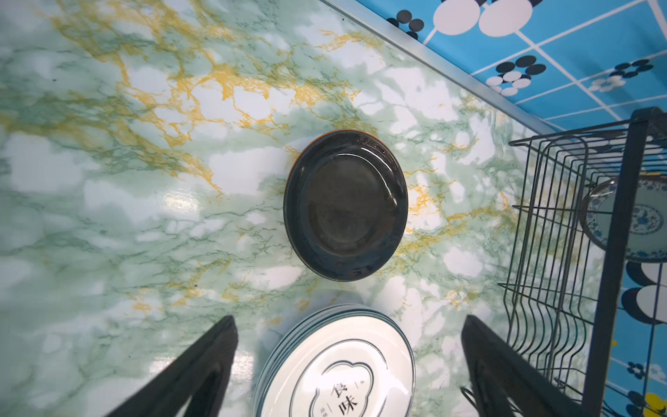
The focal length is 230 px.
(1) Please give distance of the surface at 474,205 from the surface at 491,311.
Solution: 7.0 inches
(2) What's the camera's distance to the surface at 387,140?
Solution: 12.1 inches
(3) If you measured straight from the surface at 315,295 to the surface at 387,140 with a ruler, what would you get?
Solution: 8.0 inches
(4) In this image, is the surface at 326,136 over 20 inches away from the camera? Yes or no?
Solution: No
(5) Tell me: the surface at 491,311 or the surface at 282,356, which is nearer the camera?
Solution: The surface at 282,356
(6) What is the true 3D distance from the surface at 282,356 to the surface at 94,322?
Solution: 6.4 inches
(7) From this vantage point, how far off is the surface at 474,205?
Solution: 14.8 inches
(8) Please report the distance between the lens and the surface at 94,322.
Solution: 7.8 inches
